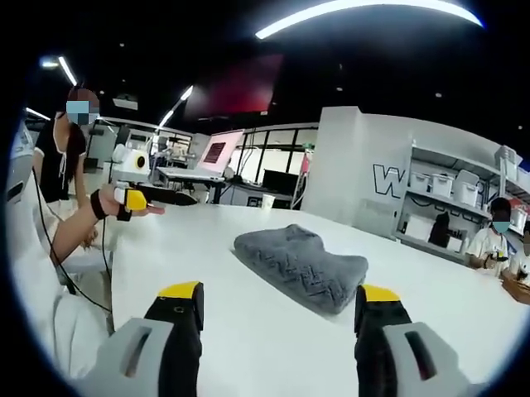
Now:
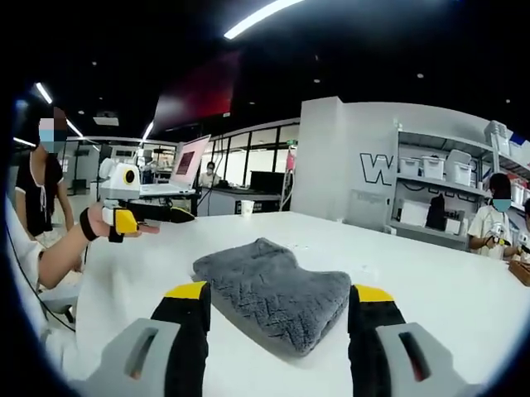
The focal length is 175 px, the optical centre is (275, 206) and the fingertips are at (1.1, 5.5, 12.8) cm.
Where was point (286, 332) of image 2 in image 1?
[328, 289]
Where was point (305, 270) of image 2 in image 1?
[329, 253]
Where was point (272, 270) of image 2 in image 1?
[306, 249]
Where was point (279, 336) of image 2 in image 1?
[322, 293]
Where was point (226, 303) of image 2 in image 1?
[271, 271]
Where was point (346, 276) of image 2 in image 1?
[365, 260]
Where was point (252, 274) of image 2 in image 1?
[293, 248]
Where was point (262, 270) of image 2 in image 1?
[300, 246]
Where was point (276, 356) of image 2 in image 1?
[313, 311]
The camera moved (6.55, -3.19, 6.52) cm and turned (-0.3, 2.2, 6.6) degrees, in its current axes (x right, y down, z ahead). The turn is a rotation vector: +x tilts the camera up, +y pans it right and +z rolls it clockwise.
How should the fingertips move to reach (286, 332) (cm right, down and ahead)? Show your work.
In image 1: (328, 289)
Lens distortion: too large to triangulate
Depth ≈ 15.5 cm
Right of the camera ≈ 1.2 cm
Down from the camera ≈ 13.7 cm
From the fingertips = (right, down, depth) - fingertips = (1.2, 13.7, 15.5) - (1.1, 5.5, 12.8) = (0.1, 8.2, 2.7) cm
If I closed now, would that point be between the fingertips? no
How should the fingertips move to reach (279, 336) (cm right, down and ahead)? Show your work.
In image 1: (322, 293)
Lens distortion: too large to triangulate
Depth ≈ 15.6 cm
Right of the camera ≈ 0.5 cm
Down from the camera ≈ 14.4 cm
From the fingertips = (right, down, depth) - fingertips = (0.5, 14.4, 15.6) - (1.1, 5.5, 12.8) = (-0.6, 8.9, 2.8) cm
If I closed now, would that point be between the fingertips? no
